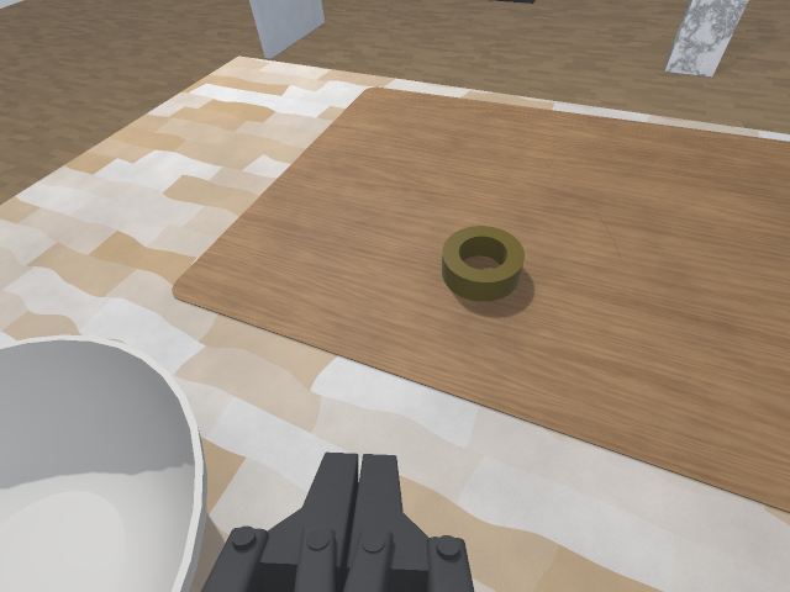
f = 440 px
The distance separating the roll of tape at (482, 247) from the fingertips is 0.219 m.
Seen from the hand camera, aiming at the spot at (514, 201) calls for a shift up.
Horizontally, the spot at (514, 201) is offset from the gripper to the right.
